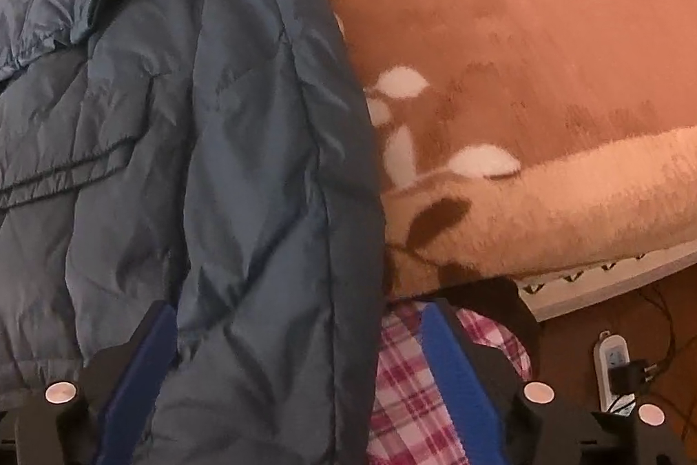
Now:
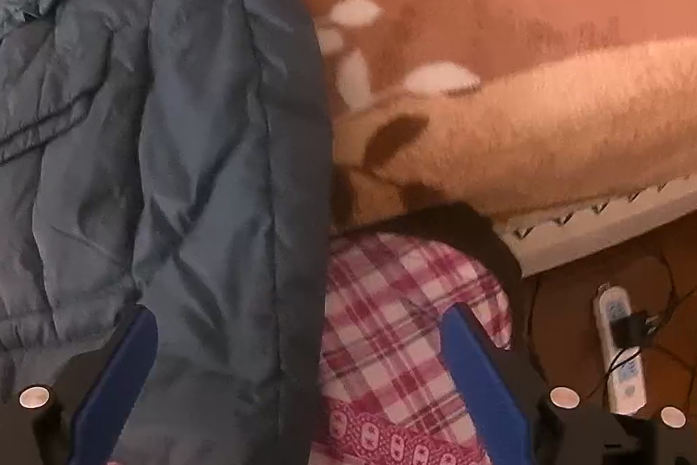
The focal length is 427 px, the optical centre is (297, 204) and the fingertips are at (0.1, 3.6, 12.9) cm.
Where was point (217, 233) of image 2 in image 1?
[271, 313]
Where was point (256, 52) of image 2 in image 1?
[312, 129]
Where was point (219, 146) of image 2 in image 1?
[274, 226]
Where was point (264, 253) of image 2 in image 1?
[323, 342]
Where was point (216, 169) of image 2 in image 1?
[270, 249]
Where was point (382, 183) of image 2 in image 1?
[423, 262]
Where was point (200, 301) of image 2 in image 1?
[250, 375]
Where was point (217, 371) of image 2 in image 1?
[269, 443]
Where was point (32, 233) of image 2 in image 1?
[64, 281]
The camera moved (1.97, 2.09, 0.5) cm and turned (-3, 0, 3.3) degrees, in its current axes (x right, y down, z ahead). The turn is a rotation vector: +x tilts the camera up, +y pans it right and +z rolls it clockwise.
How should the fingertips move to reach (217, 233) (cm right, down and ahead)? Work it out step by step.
In image 1: (271, 313)
Lens distortion: small
Corrected for the turn = (271, 313) rotated by (3, 0, -3.3) degrees = (277, 291)
Shift in x = 277 - 217 = 60 px
Pixels from centre = 277 - 297 = -20 px
Depth = (focal length × move right - pixels from centre × move ahead) / shift = (427 × 1.97 - (-20) × 0.5) / 60 = (841.19 - (-10)) / 60 = 851.19 / 60 = 14.2 cm
Right of the camera = (x - centre x) × depth / focal length = (217 - 297) × 14.2 / 427 = -2.7 cm
Down from the camera = (y - centre y) × depth / focal length = (233 - 204) × 14.2 / 427 = 1.0 cm
From the fingertips = (right, down, depth) - fingertips = (-2.7, 1.0, 14.2) - (0.1, 3.6, 12.9) = (-2.8, -2.6, 1.3) cm
Between the fingers? no
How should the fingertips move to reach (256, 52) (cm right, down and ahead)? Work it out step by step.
In image 1: (312, 129)
Lens distortion: too large to triangulate
Depth by eye ≈ 16.4 cm
Right of the camera ≈ -1.7 cm
Down from the camera ≈ -6.1 cm
From the fingertips = (right, down, depth) - fingertips = (-1.7, -6.1, 16.4) - (0.1, 3.6, 12.9) = (-1.8, -9.7, 3.5) cm
Between the fingers? no
